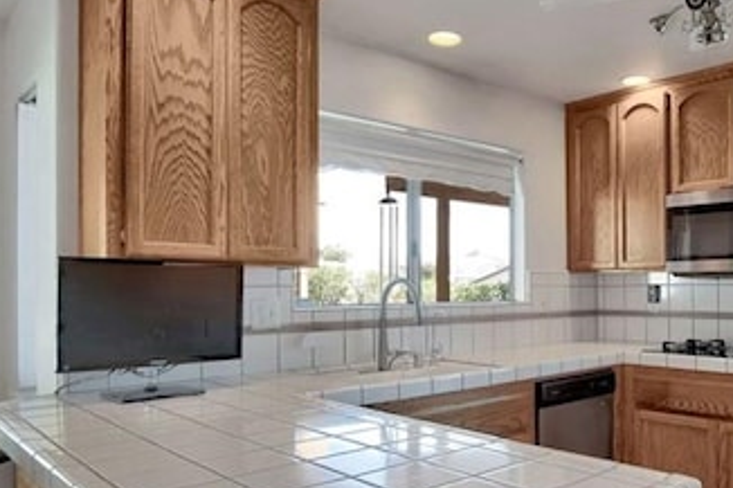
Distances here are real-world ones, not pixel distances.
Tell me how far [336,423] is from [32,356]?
165 cm

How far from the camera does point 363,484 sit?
118 cm

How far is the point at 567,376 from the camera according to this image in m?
2.89

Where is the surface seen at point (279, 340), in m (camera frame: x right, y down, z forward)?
(-0.33, 0.41, 2.85)

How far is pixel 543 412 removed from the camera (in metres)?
2.76

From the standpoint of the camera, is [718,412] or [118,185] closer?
[118,185]

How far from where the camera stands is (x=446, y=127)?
341cm

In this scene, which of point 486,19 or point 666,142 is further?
point 666,142

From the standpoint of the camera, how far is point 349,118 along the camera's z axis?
3.10 m

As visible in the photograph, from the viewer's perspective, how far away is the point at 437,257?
3.53m

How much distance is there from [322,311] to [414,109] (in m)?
1.10

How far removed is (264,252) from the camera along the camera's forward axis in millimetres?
2414

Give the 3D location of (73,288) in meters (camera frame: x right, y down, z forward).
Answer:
(-0.86, 0.14, 2.22)

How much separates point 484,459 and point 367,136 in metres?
2.15

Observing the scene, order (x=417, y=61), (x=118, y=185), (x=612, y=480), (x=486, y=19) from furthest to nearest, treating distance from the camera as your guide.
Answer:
(x=417, y=61) → (x=486, y=19) → (x=118, y=185) → (x=612, y=480)

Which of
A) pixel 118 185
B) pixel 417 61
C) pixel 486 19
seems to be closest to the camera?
pixel 118 185

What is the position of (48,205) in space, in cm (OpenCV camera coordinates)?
(-98, -11, 237)

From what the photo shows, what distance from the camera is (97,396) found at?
2.25m

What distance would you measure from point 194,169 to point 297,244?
0.43 m

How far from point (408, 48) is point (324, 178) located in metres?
0.72

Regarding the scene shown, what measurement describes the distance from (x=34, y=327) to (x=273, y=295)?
840 mm

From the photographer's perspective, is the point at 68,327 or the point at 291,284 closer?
the point at 68,327

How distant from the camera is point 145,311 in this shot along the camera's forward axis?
2.33m
